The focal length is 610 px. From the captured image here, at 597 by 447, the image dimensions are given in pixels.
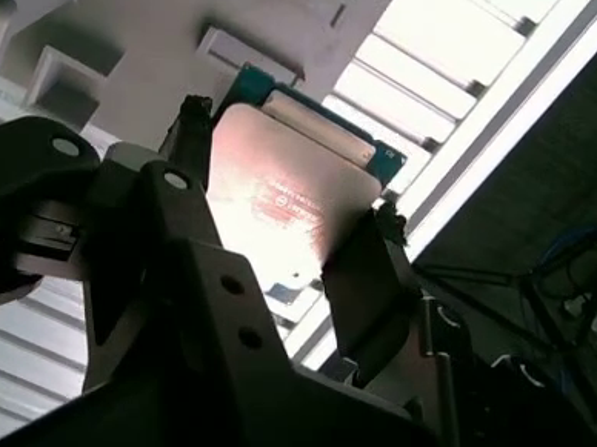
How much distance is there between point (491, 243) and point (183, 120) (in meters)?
1.364

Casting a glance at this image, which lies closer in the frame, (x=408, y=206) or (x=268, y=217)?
(x=268, y=217)

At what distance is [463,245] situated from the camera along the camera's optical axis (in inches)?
55.67

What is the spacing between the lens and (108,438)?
0.064m

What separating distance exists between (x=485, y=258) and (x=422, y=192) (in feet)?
3.642

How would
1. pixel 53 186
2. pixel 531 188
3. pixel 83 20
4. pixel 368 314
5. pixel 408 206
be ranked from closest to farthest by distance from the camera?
1. pixel 53 186
2. pixel 368 314
3. pixel 83 20
4. pixel 408 206
5. pixel 531 188

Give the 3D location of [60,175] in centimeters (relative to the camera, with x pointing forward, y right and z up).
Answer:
(9.7, -3.9, 0.8)

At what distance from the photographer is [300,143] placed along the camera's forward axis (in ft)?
0.466

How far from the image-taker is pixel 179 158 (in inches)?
4.90

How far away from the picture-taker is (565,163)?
1330mm

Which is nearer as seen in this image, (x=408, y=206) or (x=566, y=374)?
(x=408, y=206)

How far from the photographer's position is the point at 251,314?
0.268ft

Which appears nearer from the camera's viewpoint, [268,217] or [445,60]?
[268,217]

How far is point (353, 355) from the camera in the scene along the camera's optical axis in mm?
132

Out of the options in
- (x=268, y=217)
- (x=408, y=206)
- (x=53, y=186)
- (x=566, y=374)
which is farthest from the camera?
(x=566, y=374)

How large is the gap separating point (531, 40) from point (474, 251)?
1.129 m

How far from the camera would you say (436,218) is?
15.57 inches

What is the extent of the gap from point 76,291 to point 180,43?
0.194 m

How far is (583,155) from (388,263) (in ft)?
4.336

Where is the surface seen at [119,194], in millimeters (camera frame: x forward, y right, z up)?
(106, -32, 5)

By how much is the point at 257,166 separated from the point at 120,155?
0.040 meters

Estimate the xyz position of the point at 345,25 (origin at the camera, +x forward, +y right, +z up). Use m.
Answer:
(0.322, 0.024, 0.103)

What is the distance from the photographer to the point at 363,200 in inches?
5.97
